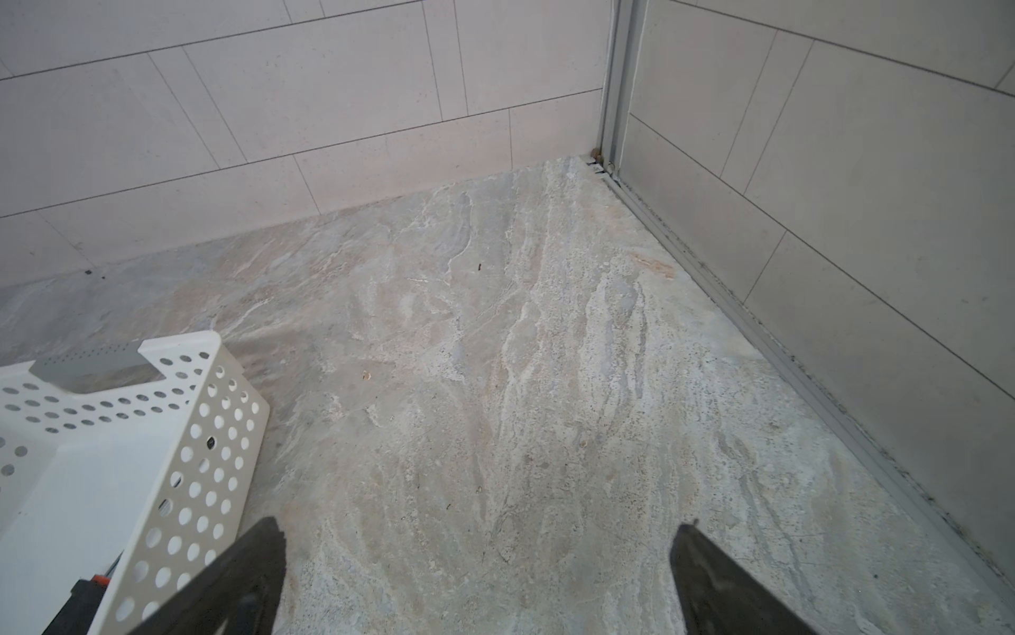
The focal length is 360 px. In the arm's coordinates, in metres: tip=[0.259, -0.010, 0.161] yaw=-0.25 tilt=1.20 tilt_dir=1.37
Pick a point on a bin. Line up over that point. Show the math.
Bin: pixel (209, 440)
Going straight down, the gripper lands at: (528, 609)
Offset right in the image ≈ -0.216 m
Offset up in the image ≈ 0.082 m
Image right, in the arm's axes = (cos(yaw), sin(yaw)) = (cos(-0.25), sin(-0.25)) = (0.969, -0.247)
Image up, in the arm's axes = (-sin(yaw), cos(yaw)) = (0.247, 0.969)
Move = offset right * image right + offset up * image up = -0.216 * (0.969, -0.247) + 0.082 * (0.247, 0.969) = (-0.189, 0.133) m
New position = tip + move = (0.259, -0.010) + (-0.189, 0.133) = (0.070, 0.123) m
Distance to move = sqrt((-0.189)^2 + 0.133^2) = 0.231 m
Lined up to begin with (within 0.02 m)? 0.231 >= 0.02, so no
